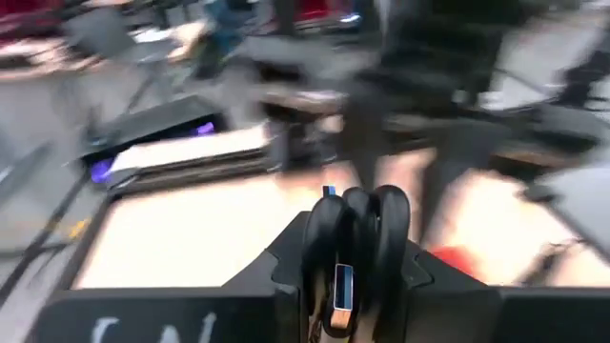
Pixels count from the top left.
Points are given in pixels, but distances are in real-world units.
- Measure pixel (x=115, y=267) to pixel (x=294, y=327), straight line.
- 0.51 metres
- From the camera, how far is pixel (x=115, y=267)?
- 0.46 metres
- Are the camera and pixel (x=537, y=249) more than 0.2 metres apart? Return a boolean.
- true
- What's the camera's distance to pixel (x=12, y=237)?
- 1.73 metres
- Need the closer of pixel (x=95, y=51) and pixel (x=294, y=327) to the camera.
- pixel (x=294, y=327)
